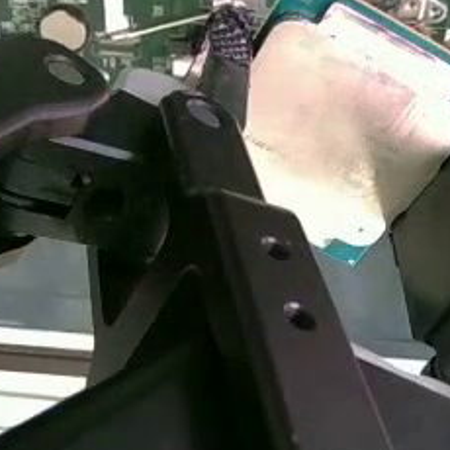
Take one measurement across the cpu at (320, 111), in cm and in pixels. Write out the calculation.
Real size ≈ 4.0 cm
Endpoints: (249, 69), (431, 178)
Size in pixels = sqrt((431 - 249)^2 + (178 - 69)^2) = 212 px
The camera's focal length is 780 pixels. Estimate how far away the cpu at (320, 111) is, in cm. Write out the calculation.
Distance = focal length * real size / size in pixels = 780 * 4.0 / 212 = 14.7 cm
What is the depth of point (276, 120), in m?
0.143
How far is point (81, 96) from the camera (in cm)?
10.2
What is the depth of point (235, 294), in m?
0.078
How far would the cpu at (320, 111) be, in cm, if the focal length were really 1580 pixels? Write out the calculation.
Distance = focal length * real size / size in pixels = 1580 * 4.0 / 212 = 29.8 cm
